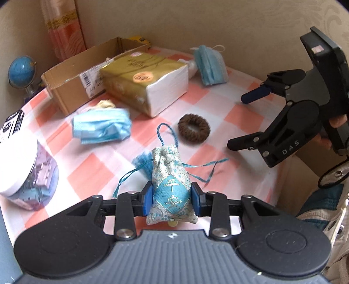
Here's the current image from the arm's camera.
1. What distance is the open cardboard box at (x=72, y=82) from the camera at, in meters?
0.232 m or so.
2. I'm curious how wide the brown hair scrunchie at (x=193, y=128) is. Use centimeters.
That'd be about 4.6 cm.
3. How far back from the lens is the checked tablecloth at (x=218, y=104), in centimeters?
I'd say 26.4 cm.
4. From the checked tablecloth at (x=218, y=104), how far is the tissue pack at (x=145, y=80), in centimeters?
Close to 12.8 cm.
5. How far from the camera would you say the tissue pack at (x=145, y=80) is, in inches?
That's 8.3 in.
